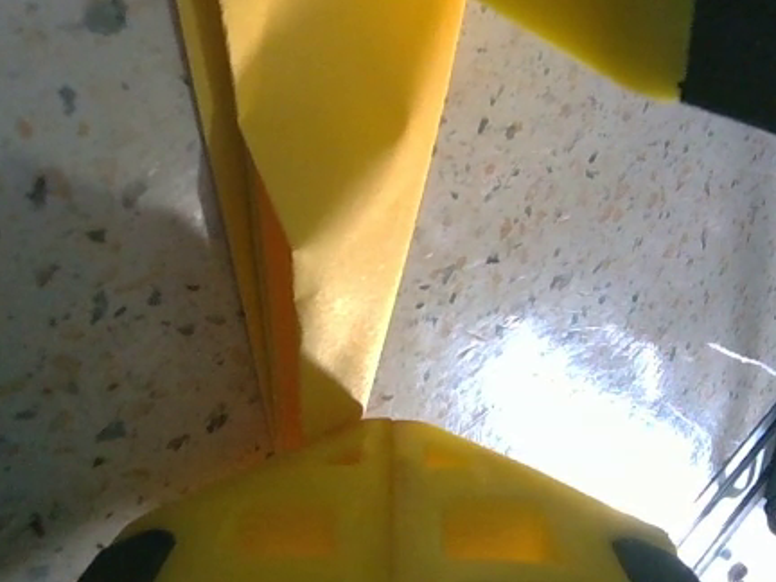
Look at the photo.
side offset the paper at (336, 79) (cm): left: 0.6
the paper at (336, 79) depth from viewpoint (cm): 7.3
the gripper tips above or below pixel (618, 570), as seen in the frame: above
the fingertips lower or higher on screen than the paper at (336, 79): lower
